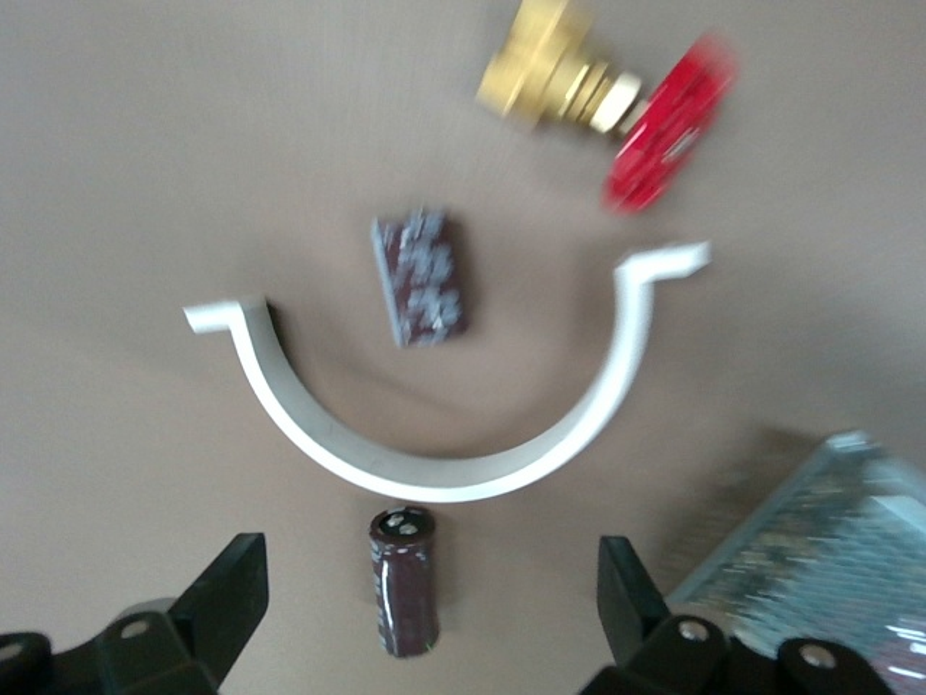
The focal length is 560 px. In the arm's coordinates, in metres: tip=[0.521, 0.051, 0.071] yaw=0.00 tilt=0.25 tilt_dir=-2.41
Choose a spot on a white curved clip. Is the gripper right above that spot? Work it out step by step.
White curved clip: pixel (434, 479)
Where the gripper would land: (479, 447)
Error right in the image: about -0.016 m
Error up in the image: about -0.009 m
Image right, in the arm's axes = (cos(yaw), sin(yaw)) = (cos(0.00), sin(0.00)) = (1.000, 0.000)
Image up, in the arm's axes = (-sin(yaw), cos(yaw)) = (0.000, 1.000)
Move = error right * image right + error up * image up = -0.016 * (1.000, 0.000) + (-0.009) * (0.000, 1.000) = (-0.016, -0.009) m
Target = tip + move = (0.521, 0.051) + (-0.016, -0.009) = (0.505, 0.042) m
Length of the move = sqrt((-0.016)^2 + (-0.009)^2) = 0.018 m
Lined up (within 0.02 m)? 0.018 < 0.02, so yes
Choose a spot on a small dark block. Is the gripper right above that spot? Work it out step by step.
Small dark block: pixel (421, 275)
Where the gripper would land: (479, 447)
Error right in the image: about -0.015 m
Error up in the image: about 0.078 m
Image right, in the arm's axes = (cos(yaw), sin(yaw)) = (cos(0.00), sin(0.00)) = (1.000, 0.000)
Image up, in the arm's axes = (-sin(yaw), cos(yaw)) = (0.000, 1.000)
Move = error right * image right + error up * image up = -0.015 * (1.000, 0.000) + 0.078 * (0.000, 1.000) = (-0.015, 0.078) m
Target = tip + move = (0.521, 0.051) + (-0.015, 0.078) = (0.506, 0.129) m
Length of the move = sqrt((-0.015)^2 + 0.078^2) = 0.079 m
Lined up (within 0.02 m)? 0.079 >= 0.02, so no
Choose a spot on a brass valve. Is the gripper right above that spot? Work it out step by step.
Brass valve: pixel (609, 93)
Where the gripper would land: (479, 447)
Error right in the image: about 0.049 m
Error up in the image: about 0.135 m
Image right, in the arm's axes = (cos(yaw), sin(yaw)) = (cos(0.00), sin(0.00)) = (1.000, 0.000)
Image up, in the arm's axes = (-sin(yaw), cos(yaw)) = (0.000, 1.000)
Move = error right * image right + error up * image up = 0.049 * (1.000, 0.000) + 0.135 * (0.000, 1.000) = (0.049, 0.135) m
Target = tip + move = (0.521, 0.051) + (0.049, 0.135) = (0.570, 0.186) m
Length of the move = sqrt(0.049^2 + 0.135^2) = 0.144 m
Lined up (within 0.02 m)? 0.144 >= 0.02, so no
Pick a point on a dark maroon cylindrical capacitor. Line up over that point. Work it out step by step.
Dark maroon cylindrical capacitor: pixel (402, 579)
Where the gripper would land: (479, 447)
Error right in the image: about -0.031 m
Error up in the image: about -0.056 m
Image right, in the arm's axes = (cos(yaw), sin(yaw)) = (cos(0.00), sin(0.00)) = (1.000, 0.000)
Image up, in the arm's axes = (-sin(yaw), cos(yaw)) = (0.000, 1.000)
Move = error right * image right + error up * image up = -0.031 * (1.000, 0.000) + (-0.056) * (0.000, 1.000) = (-0.031, -0.056) m
Target = tip + move = (0.521, 0.051) + (-0.031, -0.056) = (0.490, -0.005) m
Length of the move = sqrt((-0.031)^2 + (-0.056)^2) = 0.064 m
Lined up already (within 0.02 m)? 0.064 >= 0.02, so no
